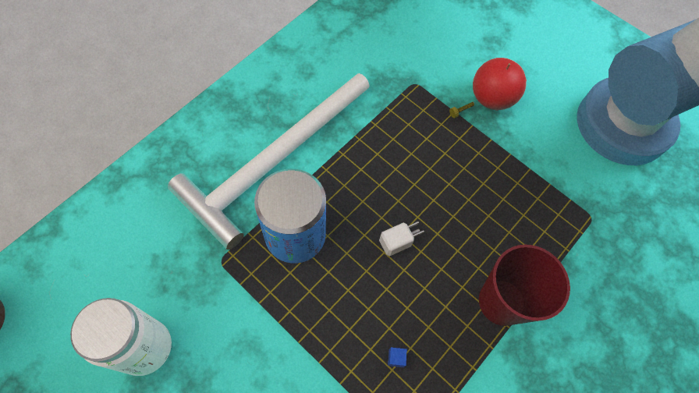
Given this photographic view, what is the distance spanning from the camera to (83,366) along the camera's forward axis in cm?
55.9

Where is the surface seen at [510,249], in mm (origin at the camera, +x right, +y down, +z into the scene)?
(167, 56, 534)

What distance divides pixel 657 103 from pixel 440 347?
372 mm

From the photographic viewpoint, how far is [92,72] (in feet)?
5.17

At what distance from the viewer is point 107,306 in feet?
1.53

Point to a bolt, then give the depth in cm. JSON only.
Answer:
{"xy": [456, 111], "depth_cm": 69.9}

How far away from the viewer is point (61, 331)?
1.878 ft

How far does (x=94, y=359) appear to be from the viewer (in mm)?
449

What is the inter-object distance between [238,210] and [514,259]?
33.3 centimetres

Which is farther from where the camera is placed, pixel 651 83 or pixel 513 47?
pixel 513 47

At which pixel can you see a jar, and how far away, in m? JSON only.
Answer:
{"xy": [120, 338], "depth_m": 0.457}

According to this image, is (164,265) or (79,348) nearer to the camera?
(79,348)

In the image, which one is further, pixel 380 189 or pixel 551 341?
pixel 380 189

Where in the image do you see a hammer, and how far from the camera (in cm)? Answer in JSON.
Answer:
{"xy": [259, 166], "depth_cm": 63.8}

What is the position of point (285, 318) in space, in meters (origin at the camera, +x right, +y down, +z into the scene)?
(-0.073, 0.140, 0.588)

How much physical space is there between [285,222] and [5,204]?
4.024ft

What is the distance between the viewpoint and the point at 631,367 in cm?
58.6

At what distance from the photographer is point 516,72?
67.1 cm

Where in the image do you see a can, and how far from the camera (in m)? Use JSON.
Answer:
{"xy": [292, 214], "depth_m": 0.522}

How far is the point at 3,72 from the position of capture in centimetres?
156.1

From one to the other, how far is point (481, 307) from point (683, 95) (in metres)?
0.32
